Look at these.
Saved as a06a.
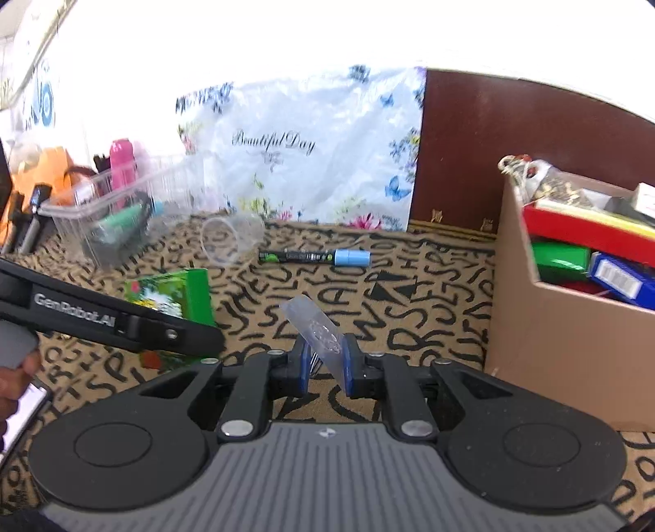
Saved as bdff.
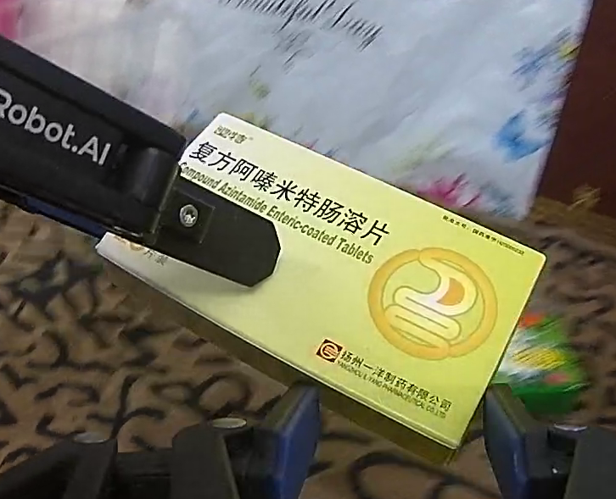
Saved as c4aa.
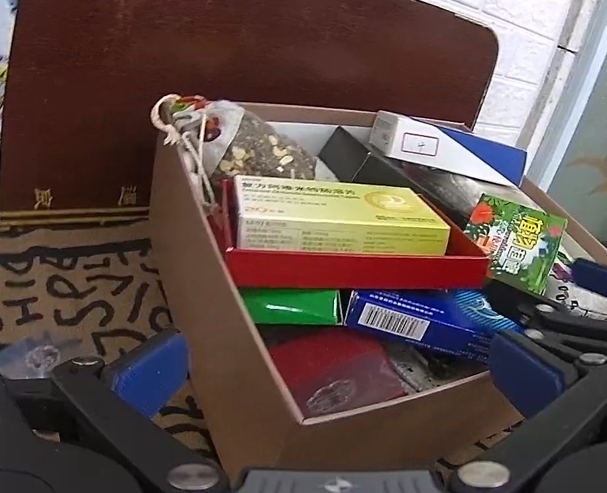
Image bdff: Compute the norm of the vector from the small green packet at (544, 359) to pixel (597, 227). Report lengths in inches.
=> About 7.7 in.
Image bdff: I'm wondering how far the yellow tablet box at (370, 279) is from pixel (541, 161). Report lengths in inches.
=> The distance is about 13.5 in.
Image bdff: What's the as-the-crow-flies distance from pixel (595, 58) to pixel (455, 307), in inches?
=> Close to 13.3 in.
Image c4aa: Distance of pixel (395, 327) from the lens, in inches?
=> About 9.2 in.
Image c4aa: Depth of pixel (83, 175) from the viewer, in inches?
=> Pixel (83, 175) sits about 14.5 in away.
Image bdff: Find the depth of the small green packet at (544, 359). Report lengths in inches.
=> Roughly 11.2 in from the viewpoint.
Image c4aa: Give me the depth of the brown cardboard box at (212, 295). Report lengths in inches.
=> I'd say 9.1 in.
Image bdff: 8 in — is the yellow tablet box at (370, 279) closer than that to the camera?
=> yep
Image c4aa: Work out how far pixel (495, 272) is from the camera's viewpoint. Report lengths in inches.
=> Estimated at 10.5 in.
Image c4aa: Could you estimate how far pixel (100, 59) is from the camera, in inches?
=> Pixel (100, 59) sits about 12.6 in away.
